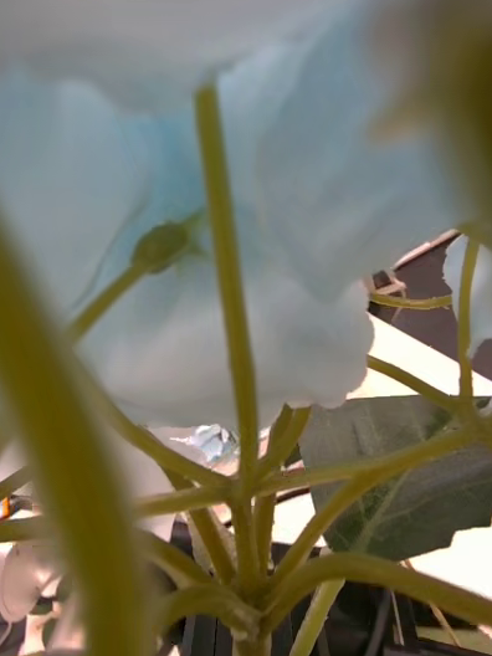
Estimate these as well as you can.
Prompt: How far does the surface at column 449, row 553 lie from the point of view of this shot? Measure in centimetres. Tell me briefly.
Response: Close to 50.2 centimetres.

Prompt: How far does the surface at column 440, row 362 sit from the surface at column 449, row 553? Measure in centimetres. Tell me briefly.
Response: Estimated: 33.6 centimetres.

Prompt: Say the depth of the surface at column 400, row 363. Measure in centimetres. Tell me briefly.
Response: Around 80.3 centimetres.

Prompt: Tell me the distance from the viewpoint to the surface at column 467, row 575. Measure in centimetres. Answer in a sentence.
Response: I'd say 47.4 centimetres.

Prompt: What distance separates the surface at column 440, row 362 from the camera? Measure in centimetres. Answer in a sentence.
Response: I'd estimate 76.8 centimetres.

